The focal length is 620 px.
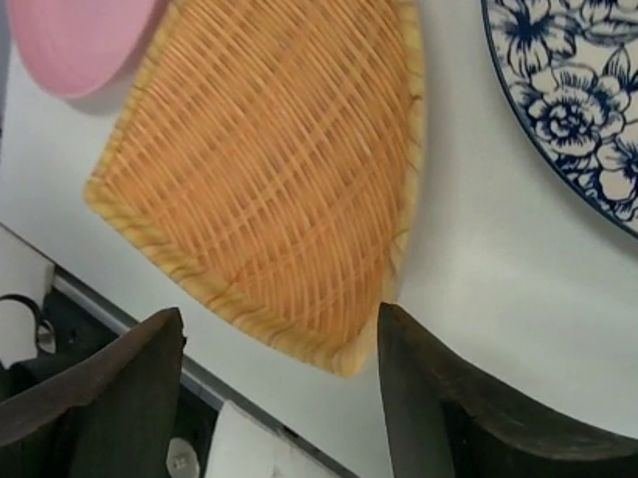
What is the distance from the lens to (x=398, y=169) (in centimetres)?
22.6

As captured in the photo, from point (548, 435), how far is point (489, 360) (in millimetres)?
170

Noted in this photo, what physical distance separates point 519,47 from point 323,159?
3.80 inches

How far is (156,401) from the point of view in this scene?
12.0 cm

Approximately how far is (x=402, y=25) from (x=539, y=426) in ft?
0.564

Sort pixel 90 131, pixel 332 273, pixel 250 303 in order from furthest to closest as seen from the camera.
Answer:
pixel 90 131, pixel 250 303, pixel 332 273

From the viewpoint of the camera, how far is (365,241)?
24.1cm

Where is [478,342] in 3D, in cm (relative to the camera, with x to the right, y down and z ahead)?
(6.2, 4.0, 24.1)

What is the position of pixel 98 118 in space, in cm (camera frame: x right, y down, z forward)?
(-14.8, -8.1, 40.7)

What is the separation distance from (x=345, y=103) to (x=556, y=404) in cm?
14.5

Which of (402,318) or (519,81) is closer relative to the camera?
(402,318)

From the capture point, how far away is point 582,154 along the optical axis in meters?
0.197

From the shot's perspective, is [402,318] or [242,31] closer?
[402,318]

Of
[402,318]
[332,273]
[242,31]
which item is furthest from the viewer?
[242,31]

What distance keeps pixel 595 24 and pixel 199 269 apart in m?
0.199

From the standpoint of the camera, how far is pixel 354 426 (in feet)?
0.919

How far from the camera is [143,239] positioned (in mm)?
322

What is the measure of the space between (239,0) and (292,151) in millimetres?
78

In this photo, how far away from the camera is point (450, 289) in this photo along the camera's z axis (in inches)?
9.73

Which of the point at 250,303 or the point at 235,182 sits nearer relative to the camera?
the point at 250,303

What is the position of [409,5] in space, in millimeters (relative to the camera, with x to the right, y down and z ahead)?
(32, -82, 217)

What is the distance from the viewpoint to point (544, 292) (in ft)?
0.734

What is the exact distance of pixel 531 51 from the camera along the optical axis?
0.682ft
